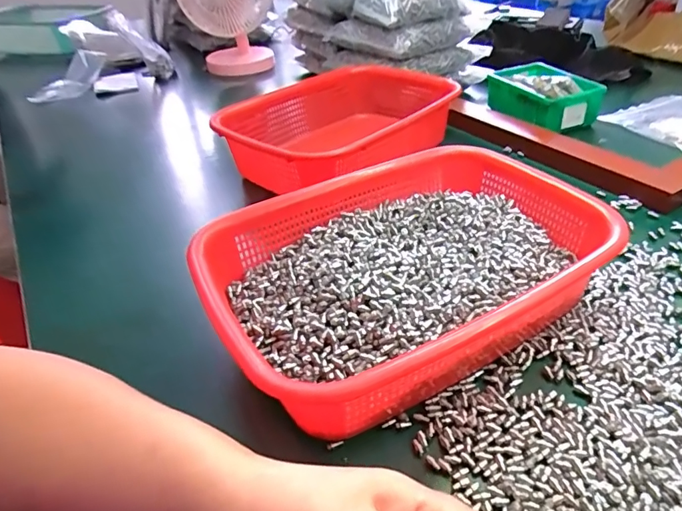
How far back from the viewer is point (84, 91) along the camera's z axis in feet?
2.985

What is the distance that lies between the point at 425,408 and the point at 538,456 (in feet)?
0.233

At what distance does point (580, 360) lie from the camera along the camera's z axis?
12.42 inches

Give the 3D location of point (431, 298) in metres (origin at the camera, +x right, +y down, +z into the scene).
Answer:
(0.064, 0.030, 0.326)

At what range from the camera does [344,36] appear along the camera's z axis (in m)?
0.776

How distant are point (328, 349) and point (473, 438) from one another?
105mm

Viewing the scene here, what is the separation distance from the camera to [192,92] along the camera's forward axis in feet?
3.323

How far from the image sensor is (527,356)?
1.065 feet

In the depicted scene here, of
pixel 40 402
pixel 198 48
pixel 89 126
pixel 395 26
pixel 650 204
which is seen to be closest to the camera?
pixel 40 402

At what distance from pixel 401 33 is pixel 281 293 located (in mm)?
508

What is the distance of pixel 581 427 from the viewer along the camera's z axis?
27.6cm

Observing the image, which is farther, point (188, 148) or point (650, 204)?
point (188, 148)

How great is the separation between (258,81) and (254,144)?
530 mm

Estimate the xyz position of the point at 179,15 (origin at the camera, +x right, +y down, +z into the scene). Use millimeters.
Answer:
(-365, -548, 1114)

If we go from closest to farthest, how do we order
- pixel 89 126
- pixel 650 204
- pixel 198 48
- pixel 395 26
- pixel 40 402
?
pixel 40 402
pixel 650 204
pixel 395 26
pixel 89 126
pixel 198 48

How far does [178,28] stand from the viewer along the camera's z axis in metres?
1.158

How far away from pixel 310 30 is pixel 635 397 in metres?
0.800

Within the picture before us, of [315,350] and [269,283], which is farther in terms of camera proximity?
[269,283]

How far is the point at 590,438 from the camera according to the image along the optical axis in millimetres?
269

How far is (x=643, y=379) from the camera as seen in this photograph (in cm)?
29.5

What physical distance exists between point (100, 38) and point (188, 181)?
0.385 m

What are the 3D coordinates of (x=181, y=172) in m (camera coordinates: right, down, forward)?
(-0.405, -0.212, 1.249)

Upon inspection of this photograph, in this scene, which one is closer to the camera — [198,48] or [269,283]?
[269,283]
